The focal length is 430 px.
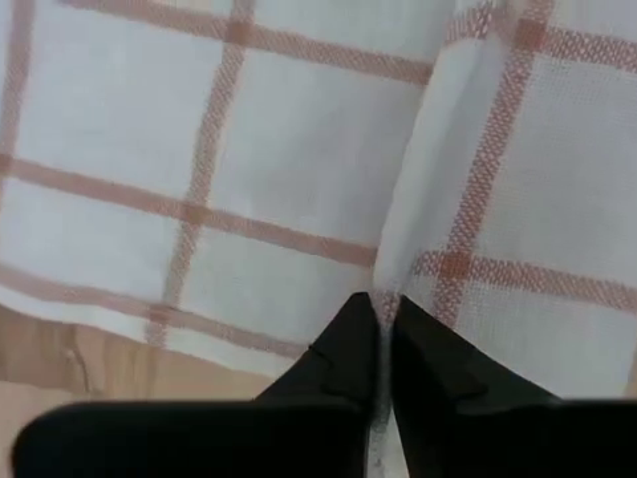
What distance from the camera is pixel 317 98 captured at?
4.84 inches

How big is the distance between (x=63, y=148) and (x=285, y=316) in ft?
0.284

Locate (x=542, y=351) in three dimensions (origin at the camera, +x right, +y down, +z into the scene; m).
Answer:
(0.067, 0.034, 0.124)

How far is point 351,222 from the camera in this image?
0.414ft

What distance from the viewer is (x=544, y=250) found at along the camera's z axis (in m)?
0.121

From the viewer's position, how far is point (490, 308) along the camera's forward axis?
123mm

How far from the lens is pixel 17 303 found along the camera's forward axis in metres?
0.142

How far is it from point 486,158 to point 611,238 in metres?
0.044

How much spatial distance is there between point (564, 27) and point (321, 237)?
8.8 centimetres

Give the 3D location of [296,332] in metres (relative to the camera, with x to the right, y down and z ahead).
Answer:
(-0.007, 0.029, 0.132)

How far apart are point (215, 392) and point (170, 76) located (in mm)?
101

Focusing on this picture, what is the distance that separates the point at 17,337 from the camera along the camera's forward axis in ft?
0.508

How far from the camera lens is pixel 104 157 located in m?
0.135

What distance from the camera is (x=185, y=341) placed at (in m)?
0.136

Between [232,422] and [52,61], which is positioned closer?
[232,422]

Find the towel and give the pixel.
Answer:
[384, 282]

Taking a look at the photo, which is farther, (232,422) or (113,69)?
(113,69)

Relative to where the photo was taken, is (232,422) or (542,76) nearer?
(232,422)
